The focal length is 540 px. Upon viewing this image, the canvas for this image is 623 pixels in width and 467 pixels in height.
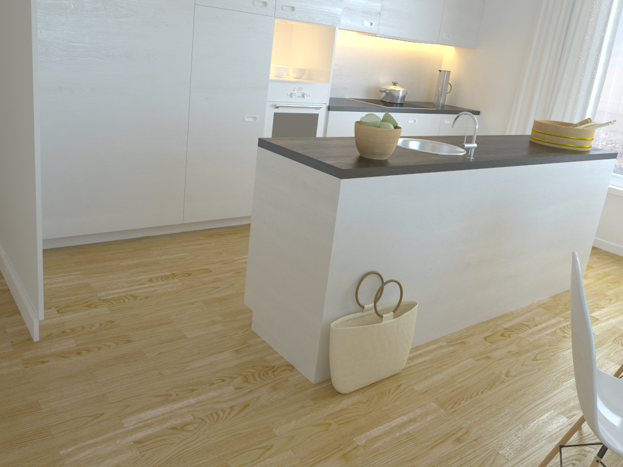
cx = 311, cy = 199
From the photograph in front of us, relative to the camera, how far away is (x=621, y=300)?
3592 millimetres

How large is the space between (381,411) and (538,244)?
62.8 inches

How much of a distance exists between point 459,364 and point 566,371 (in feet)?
1.79

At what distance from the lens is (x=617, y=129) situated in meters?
4.56

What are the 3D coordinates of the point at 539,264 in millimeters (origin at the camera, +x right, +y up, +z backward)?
(1393, -399, -3291)

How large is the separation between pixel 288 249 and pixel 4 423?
1.23m

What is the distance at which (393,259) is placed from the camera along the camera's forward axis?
240 centimetres

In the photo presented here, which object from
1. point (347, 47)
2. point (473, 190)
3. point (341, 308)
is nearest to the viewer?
point (341, 308)

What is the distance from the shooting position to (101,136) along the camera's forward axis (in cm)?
324

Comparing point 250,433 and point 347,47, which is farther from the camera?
point 347,47

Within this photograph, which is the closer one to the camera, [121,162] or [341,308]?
[341,308]

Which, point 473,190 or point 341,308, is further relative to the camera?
point 473,190

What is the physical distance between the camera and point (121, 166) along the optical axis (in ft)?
11.1

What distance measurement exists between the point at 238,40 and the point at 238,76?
241 mm

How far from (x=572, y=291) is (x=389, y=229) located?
927 millimetres

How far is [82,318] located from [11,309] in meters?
0.35

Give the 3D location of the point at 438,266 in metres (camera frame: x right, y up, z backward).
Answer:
(0.62, -0.32, -2.63)

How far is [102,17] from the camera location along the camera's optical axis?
3.06 m

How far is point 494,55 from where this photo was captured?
5310mm

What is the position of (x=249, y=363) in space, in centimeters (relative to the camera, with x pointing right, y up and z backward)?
(-28, -73, -240)

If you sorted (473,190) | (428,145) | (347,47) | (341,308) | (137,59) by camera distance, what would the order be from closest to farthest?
(341,308) < (473,190) < (428,145) < (137,59) < (347,47)

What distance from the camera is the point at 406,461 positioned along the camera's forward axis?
75.9 inches

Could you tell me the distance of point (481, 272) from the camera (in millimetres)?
2898
